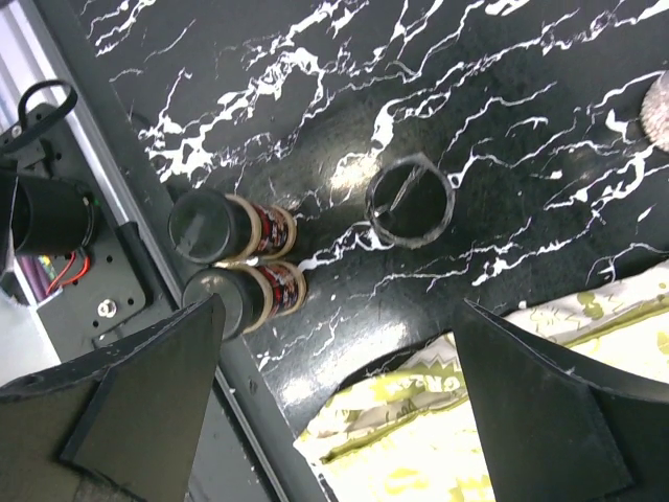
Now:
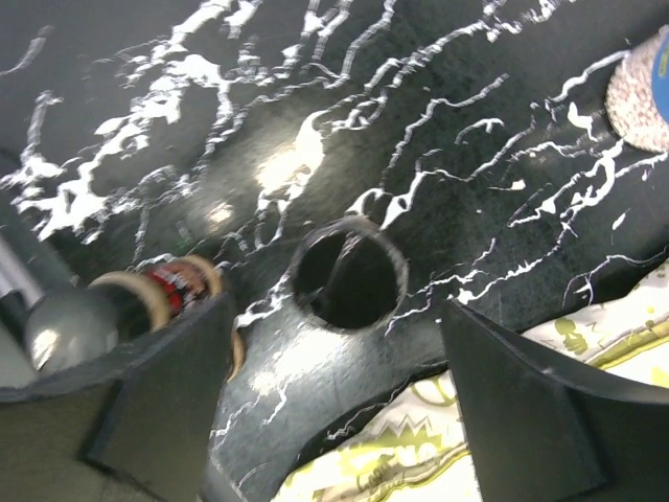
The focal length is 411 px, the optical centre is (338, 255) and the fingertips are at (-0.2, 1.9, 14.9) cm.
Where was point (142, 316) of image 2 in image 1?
[247, 226]
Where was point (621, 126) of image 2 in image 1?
[652, 131]
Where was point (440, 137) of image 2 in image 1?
[493, 129]
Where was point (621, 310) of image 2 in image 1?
[636, 284]
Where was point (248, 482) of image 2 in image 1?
[291, 407]
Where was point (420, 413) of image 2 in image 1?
[450, 354]
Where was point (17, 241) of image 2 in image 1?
[136, 184]
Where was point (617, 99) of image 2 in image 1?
[650, 109]
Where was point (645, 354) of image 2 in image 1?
[653, 318]
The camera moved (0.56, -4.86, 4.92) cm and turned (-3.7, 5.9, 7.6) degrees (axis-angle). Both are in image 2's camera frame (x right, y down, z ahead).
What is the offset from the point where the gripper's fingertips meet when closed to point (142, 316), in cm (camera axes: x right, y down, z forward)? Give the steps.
In image 1: (247, 226)
Lens distortion: small
With the camera's turn undone = (247, 226) rotated by (3.7, -5.9, -7.6) degrees = (196, 214)
Parallax in y = 214 - 316 = -102 px
Pixels from centre = 214 - 255 = -41 px
Depth = (focal length * move down - pixels from centre * move ahead) / parallax = (411 * (-4.86) - (-41) * 4.92) / (-102) = (-1997.46 - (-201.72)) / (-102) = -1795.74 / (-102) = 17.6 cm
Right of the camera = (x - centre x) * depth / focal length = (142 - 338) * 17.6 / 411 = -8.4 cm
Down from the camera = (y - centre y) * depth / focal length = (316 - 255) * 17.6 / 411 = 2.6 cm
From the fingertips = (right, down, depth) - fingertips = (-8.4, 2.6, 17.6) - (-0.2, 1.9, 14.9) = (-8.2, 0.7, 2.7) cm
Between the fingers? no
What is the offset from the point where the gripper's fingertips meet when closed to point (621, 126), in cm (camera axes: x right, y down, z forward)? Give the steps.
In image 1: (652, 131)
Lens distortion: small
With the camera's turn undone = (652, 131) rotated by (3.7, -5.9, -7.6) degrees = (577, 75)
Parallax in y = 75 - 126 = -51 px
Pixels from centre = 75 - 255 = -180 px
Depth = (focal length * move down - pixels from centre * move ahead) / parallax = (411 * (-4.86) - (-180) * 4.92) / (-51) = (-1997.46 - (-885.6)) / (-51) = -1111.86 / (-51) = 21.8 cm
Right of the camera ~ 15.2 cm
Down from the camera ~ -7.0 cm
From the fingertips = (right, down, depth) - fingertips = (15.2, -7.0, 21.8) - (-0.2, 1.9, 14.9) = (15.4, -8.9, 6.9) cm
Between the fingers? no
